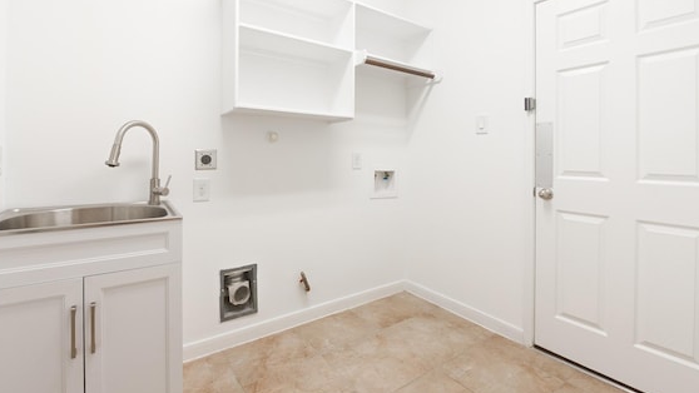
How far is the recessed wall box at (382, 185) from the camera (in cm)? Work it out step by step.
Endpoints: (384, 169), (384, 198)
Real span ≈ 23.3 cm
Span in pixels = 198 − 169 = 29 px
Focal length ≈ 330 px
Distance = focal length × real span / span in pixels = 330 × 23.3 / 29 = 265.1 cm
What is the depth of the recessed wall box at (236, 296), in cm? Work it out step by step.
Endpoints: (238, 267), (238, 317)
Real span ≈ 30.1 cm
Span in pixels = 317 − 267 = 50 px
Distance = focal length × real span / span in pixels = 330 × 30.1 / 50 = 198.7 cm
